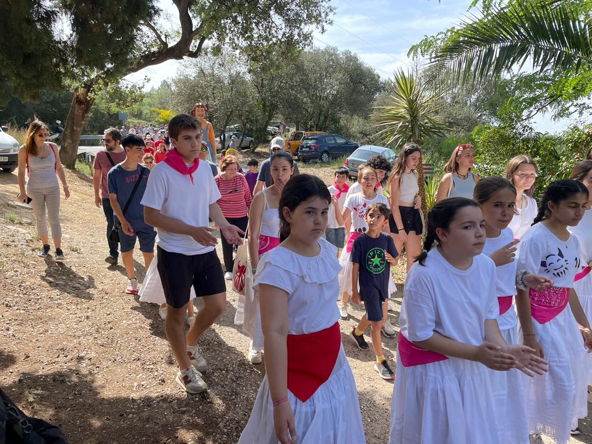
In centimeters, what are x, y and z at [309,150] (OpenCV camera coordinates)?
(71, -395, 2566)

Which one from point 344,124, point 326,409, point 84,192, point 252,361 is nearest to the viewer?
point 326,409

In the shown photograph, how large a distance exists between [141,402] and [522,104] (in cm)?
747

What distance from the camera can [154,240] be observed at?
5.55 metres

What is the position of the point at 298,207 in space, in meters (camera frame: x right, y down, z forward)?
(0.01, -0.07, 2.24)

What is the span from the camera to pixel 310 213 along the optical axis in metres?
2.23

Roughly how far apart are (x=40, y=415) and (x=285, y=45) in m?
9.81

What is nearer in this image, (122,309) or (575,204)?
(575,204)

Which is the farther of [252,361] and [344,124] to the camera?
[344,124]

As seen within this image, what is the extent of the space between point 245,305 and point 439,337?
2.24 m

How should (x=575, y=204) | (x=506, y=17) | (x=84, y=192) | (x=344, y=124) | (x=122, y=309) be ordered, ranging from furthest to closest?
(x=344, y=124) > (x=84, y=192) > (x=506, y=17) > (x=122, y=309) > (x=575, y=204)

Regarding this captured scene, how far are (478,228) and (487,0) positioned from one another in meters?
7.00

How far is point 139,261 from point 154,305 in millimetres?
2077

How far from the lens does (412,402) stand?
8.01 ft

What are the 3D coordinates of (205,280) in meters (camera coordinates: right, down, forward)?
(-0.70, 0.45, 3.60)

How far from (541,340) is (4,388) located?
3866 millimetres

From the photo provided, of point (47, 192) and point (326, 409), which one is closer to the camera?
point (326, 409)

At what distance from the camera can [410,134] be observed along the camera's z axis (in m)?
10.2

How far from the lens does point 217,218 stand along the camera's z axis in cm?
368

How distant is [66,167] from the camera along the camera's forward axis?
573 inches

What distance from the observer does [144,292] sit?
4.83 meters

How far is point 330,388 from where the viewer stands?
2.15 meters

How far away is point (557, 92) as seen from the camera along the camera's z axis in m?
7.07
